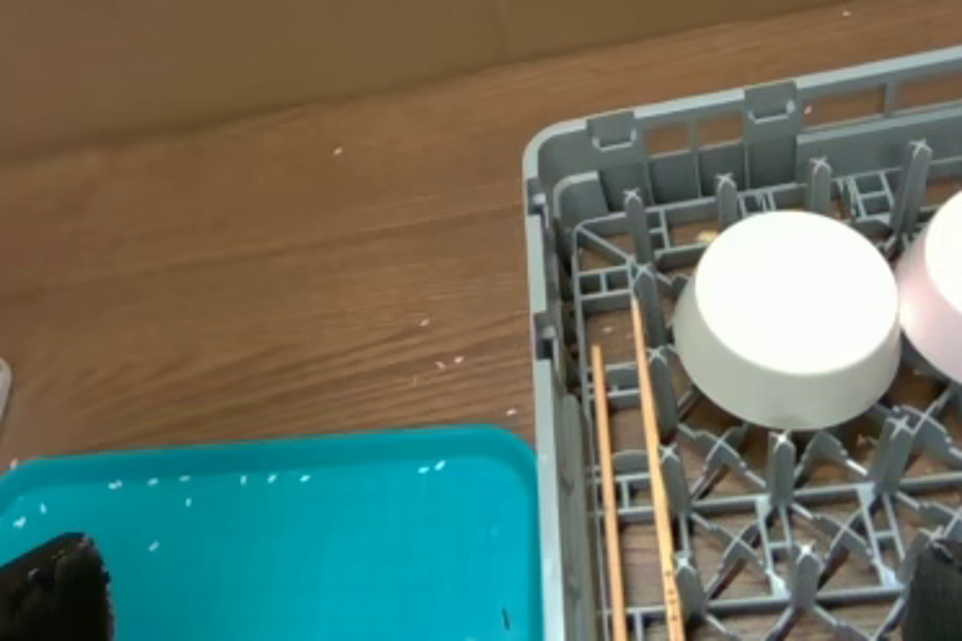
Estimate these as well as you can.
Taking the teal tray at (324, 559) as the fixed target, in which direction, right or left, must the white bowl at (784, 319) travel within the frame?
=> Left
In the robot's view, is the white bowl at (784, 319) wider than 0.06 metres? Answer yes or no.
=> Yes
Which vertical direction in the frame gets the teal tray at (324, 559) over to the white bowl at (784, 319)?
=> Up
